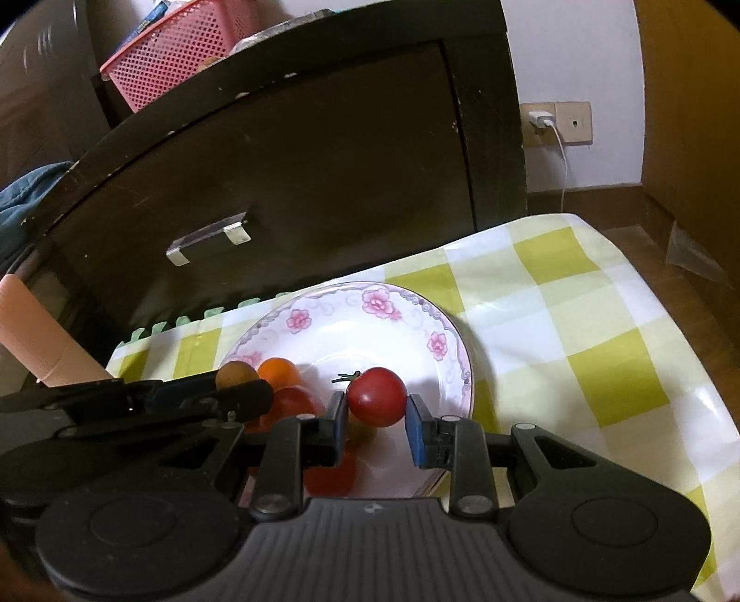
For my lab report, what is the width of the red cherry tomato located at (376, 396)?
25 mm

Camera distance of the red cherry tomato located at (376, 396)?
140 mm

